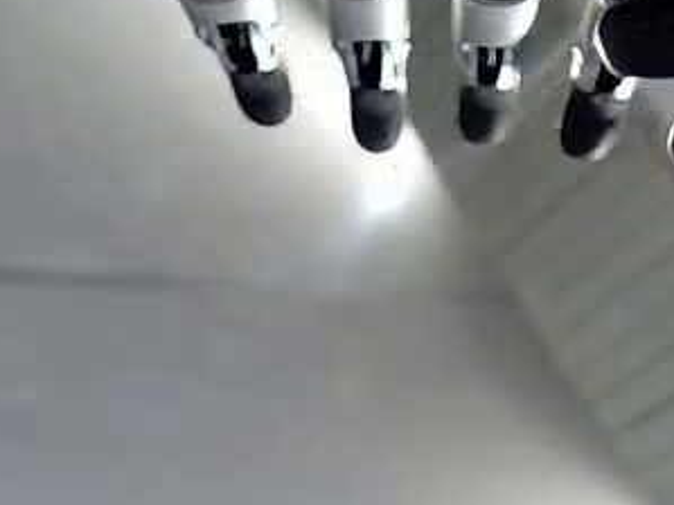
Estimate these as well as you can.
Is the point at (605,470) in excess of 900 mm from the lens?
Yes.
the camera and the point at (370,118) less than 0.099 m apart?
No.
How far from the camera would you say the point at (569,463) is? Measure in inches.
49.1 in.
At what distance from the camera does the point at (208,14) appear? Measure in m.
0.174 m.
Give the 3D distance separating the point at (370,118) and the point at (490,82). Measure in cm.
3.6 cm.
